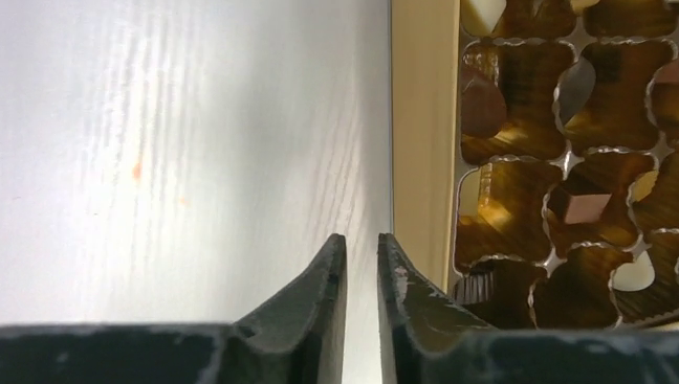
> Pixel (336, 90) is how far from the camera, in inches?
About 7.5 inches
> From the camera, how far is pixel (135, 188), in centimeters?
About 18.6 centimeters
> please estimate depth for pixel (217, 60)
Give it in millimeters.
About 177 millimeters
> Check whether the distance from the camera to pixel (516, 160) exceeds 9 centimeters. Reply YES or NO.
YES
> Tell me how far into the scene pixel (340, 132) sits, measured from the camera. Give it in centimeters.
About 19.7 centimeters
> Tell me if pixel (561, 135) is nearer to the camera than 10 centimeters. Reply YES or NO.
NO
